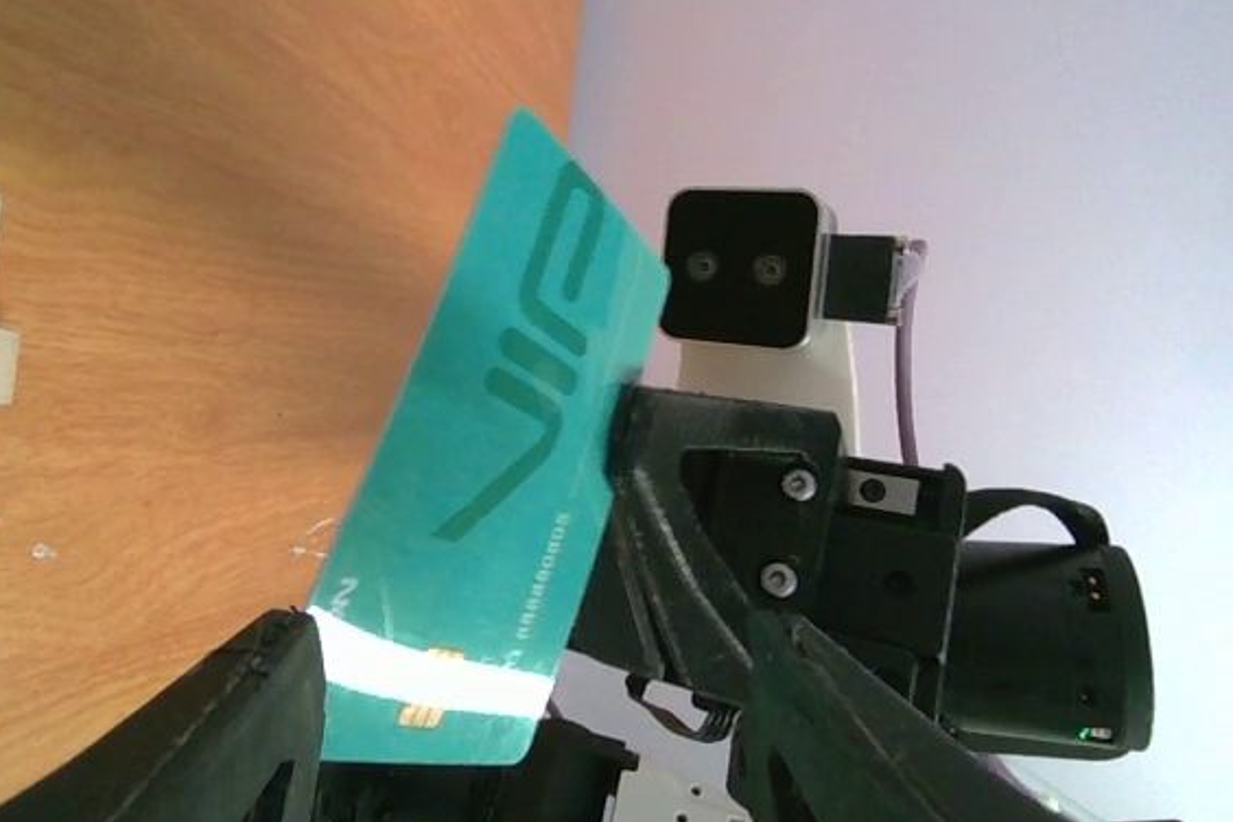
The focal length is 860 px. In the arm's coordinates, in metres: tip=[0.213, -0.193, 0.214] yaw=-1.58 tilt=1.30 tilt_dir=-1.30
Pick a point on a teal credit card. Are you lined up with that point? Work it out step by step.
Teal credit card: pixel (449, 591)
Where the gripper would land, going straight down: (339, 624)
Offset right in the image ≈ 0.015 m
Offset up in the image ≈ -0.002 m
Image right, in the arm's axes = (cos(yaw), sin(yaw)) = (cos(-1.58), sin(-1.58)) = (-0.009, -1.000)
Image up, in the arm's axes = (-sin(yaw), cos(yaw)) = (1.000, -0.009)
Move = offset right * image right + offset up * image up = 0.015 * (-0.009, -1.000) + (-0.002) * (1.000, -0.009) = (-0.002, -0.015) m
New position = tip + move = (0.213, -0.193) + (-0.002, -0.015) = (0.211, -0.208) m
Length of the move = sqrt((-0.002)^2 + (-0.015)^2) = 0.015 m
Lined up (within 0.02 m)? 0.015 < 0.02, so yes
